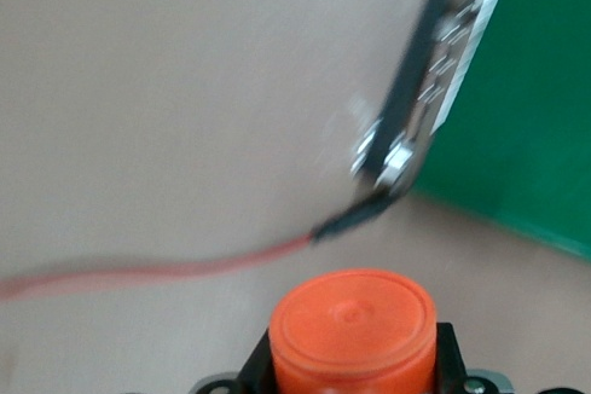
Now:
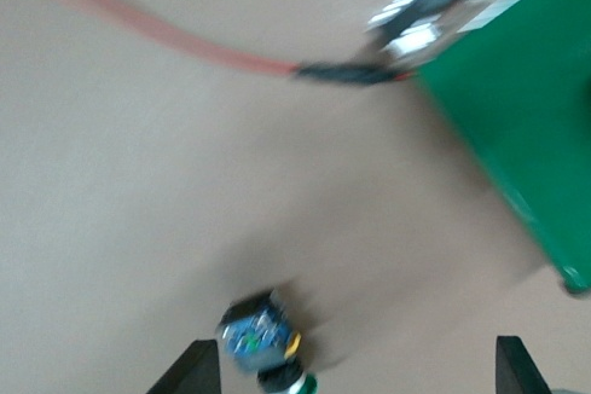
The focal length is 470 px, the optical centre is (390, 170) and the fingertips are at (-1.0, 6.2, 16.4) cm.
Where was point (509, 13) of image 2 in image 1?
[460, 95]
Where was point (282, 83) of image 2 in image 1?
[307, 253]
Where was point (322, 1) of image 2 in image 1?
[304, 167]
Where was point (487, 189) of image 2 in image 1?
[536, 247]
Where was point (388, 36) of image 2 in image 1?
[374, 171]
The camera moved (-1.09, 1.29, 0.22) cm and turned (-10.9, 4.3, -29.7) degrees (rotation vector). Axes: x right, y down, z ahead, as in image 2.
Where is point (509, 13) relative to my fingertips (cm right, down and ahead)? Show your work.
Match in image 1: (460, 95)
Lens distortion: small
Without the rotation = (460, 95) rotated by (10.9, -4.3, 29.7) degrees = (480, 43)
Shift in y = 43 − 13 = 30 px
Pixels from centre = 43 − 170 = -127 px
Depth = (focal length × move down − pixels from centre × move ahead) ÷ shift = (470 × 1.29 − (-127) × 0.22) ÷ 30 = (606.3 − (-27.94)) ÷ 30 = 634.24 ÷ 30 = 21.1 cm
Right of the camera = (x − centre x) × depth ÷ focal length = (509 − 390) × 21.1 ÷ 470 = 5.3 cm
Down from the camera = (y − centre y) × depth ÷ focal length = (13 − 170) × 21.1 ÷ 470 = -7.0 cm
From the fingertips = (right, down, depth) − fingertips = (5.3, -7.0, 21.1) − (-1.0, 6.2, 16.4) = (6.3, -13.2, 4.7) cm
If I closed now, would that point be between the fingertips? no
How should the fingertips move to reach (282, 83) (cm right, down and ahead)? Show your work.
Match in image 1: (307, 253)
Lens distortion: small
Without the rotation = (307, 253) rotated by (10.9, -4.3, 29.7) degrees = (264, 106)
Shift in y = 106 − 83 = 23 px
Pixels from centre = 106 − 170 = -64 px
Depth = (focal length × move down − pixels from centre × move ahead) ÷ shift = (470 × 1.29 − (-64) × 0.22) ÷ 23 = (606.3 − (-14.08)) ÷ 23 = 620.38 ÷ 23 = 27.0 cm
Right of the camera = (x − centre x) × depth ÷ focal length = (282 − 390) × 27.0 ÷ 470 = -6.2 cm
Down from the camera = (y − centre y) × depth ÷ focal length = (83 − 170) × 27.0 ÷ 470 = -5.0 cm
From the fingertips = (right, down, depth) − fingertips = (-6.2, -5.0, 27.0) − (-1.0, 6.2, 16.4) = (-5.2, -11.2, 10.6) cm
If I closed now, would that point be between the fingertips? no
